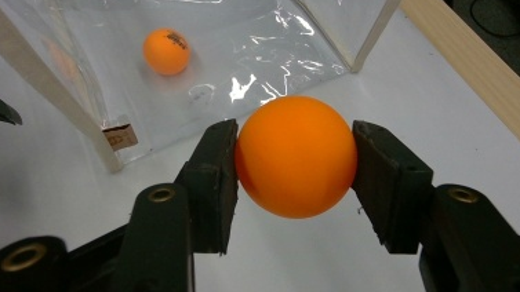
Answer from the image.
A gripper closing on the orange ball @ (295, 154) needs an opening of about 4 centimeters.
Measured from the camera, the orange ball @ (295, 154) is 8 centimeters away.
